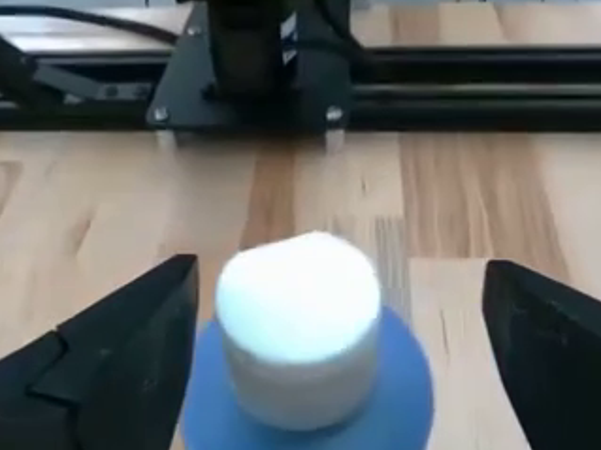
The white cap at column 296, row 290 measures 2.4 centimeters across.
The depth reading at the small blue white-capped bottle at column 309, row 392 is 9.3 centimeters.
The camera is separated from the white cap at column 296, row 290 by 9.5 centimeters.
